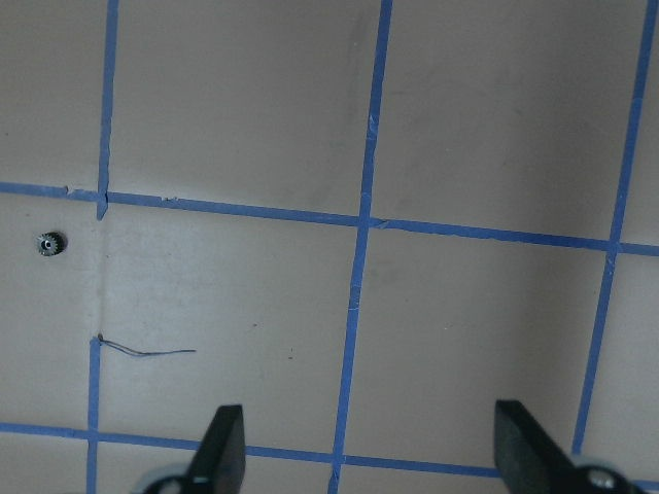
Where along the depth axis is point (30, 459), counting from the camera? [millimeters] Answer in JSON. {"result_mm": 481}
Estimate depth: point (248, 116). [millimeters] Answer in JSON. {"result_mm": 436}
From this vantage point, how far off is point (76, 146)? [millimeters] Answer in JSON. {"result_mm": 440}
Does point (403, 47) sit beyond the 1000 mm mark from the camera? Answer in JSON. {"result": false}
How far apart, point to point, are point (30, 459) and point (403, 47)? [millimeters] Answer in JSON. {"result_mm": 546}
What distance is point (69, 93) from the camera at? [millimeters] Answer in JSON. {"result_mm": 434}
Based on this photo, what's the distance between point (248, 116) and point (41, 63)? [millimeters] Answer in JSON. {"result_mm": 194}
